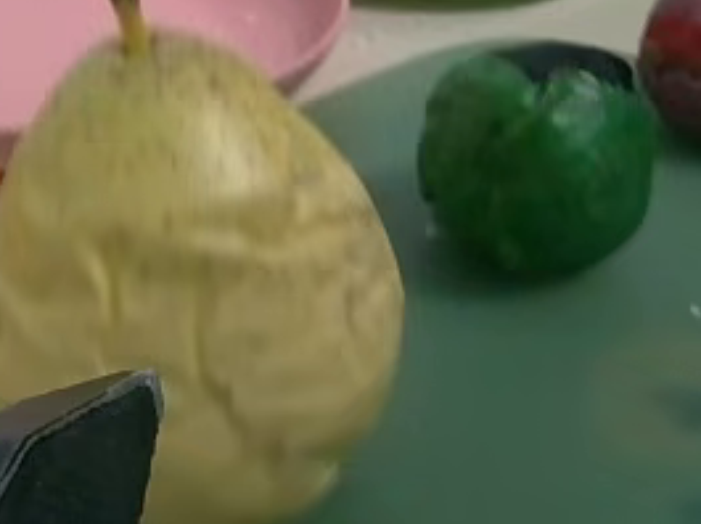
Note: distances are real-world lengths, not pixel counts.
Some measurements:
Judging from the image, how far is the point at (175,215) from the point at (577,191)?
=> ~11.7 cm
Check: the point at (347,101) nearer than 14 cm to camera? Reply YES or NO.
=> NO
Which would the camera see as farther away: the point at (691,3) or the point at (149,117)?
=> the point at (691,3)
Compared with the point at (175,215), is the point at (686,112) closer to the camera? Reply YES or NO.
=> NO
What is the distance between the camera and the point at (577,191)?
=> ~24.1 cm
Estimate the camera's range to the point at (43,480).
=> ~7.6 cm
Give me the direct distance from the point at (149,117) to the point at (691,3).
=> ~20.6 cm
